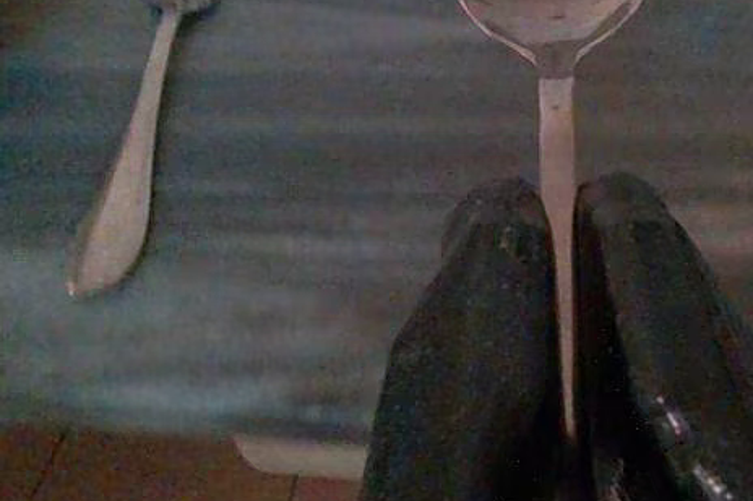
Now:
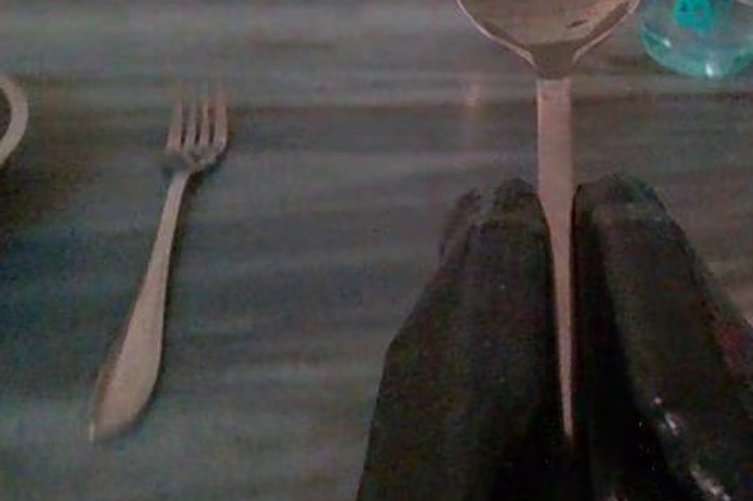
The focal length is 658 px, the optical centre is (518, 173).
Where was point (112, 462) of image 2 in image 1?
[95, 324]
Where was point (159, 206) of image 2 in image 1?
[147, 47]
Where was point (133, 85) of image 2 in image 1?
out of view
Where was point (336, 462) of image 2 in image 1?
[346, 346]
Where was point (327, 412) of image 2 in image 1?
[335, 291]
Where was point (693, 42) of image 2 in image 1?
out of view
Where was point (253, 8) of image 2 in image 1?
out of view
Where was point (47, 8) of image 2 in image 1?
out of view
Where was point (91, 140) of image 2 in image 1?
out of view
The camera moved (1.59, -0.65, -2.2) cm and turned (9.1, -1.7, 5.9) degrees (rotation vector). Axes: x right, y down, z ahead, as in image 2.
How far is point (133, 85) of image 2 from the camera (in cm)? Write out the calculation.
Match in image 1: out of view, so can't triangulate
Estimated depth ~ 30.3 cm
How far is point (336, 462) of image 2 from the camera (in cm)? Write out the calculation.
Match in image 1: (346, 346)
Lens distortion: small
Without the rotation = (346, 346) rotated by (-9.1, 1.7, -5.9) degrees = (382, 479)
Parallax in x = 382 - 336 = 46 px
Pixels from centre = 382 - 518 = -136 px
Depth = (focal length * move right - pixels from centre * move ahead) / parallax = (658 * 1.59 - (-136) * (-2.2)) / 46 = (1046.22 - 299.2) / 46 = 747.02 / 46 = 16.2 cm
